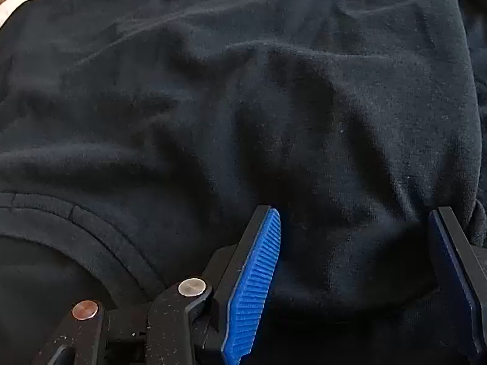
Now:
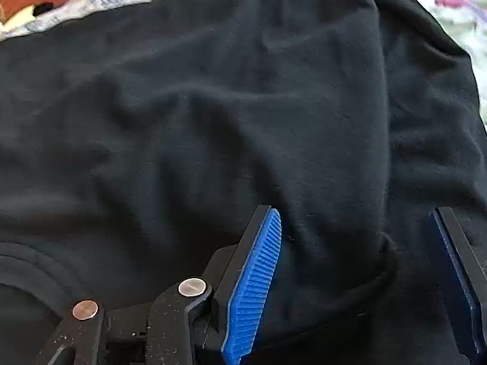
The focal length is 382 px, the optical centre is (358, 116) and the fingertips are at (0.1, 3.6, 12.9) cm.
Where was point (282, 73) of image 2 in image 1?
[367, 38]
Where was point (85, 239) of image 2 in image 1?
[135, 193]
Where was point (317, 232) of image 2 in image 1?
[410, 199]
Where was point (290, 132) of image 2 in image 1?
[384, 92]
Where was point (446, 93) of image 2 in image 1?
out of view
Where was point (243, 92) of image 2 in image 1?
[326, 51]
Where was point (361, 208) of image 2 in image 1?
[456, 176]
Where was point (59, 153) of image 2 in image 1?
[110, 101]
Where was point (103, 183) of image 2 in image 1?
[164, 132]
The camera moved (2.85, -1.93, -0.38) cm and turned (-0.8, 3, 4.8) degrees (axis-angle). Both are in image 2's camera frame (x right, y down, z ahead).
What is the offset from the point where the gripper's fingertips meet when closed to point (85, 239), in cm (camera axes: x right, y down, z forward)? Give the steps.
Same point in image 1: (135, 193)
Lens distortion: too large to triangulate
Depth ≈ 14.0 cm
Right of the camera ≈ -13.0 cm
Down from the camera ≈ 5.9 cm
Offset = (right, down, depth) - fingertips = (-13.0, 5.9, 14.0) - (0.1, 3.6, 12.9) = (-13.1, 2.3, 1.1) cm
Would the fingertips close on that exact spot? no
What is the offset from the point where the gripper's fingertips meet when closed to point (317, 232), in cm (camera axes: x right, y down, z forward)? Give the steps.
Same point in image 1: (410, 199)
Lens distortion: small
Corrected for the turn = (410, 199) rotated by (0.8, -3, -4.8) degrees = (396, 189)
Shift in x = 396 - 317 = 79 px
Pixels from centre = 396 - 358 = 38 px
Depth = (focal length * move right - pixels from centre * move ahead) / shift = (382 * 2.85 - 38 * (-0.38)) / 79 = (1088.7 - (-14.44)) / 79 = 1103.14 / 79 = 14.0 cm
Right of the camera ≈ -1.6 cm
Down from the camera ≈ 4.4 cm
Offset = (right, down, depth) - fingertips = (-1.6, 4.4, 14.0) - (0.1, 3.6, 12.9) = (-1.7, 0.8, 1.1) cm
Would the fingertips close on that exact spot? maybe
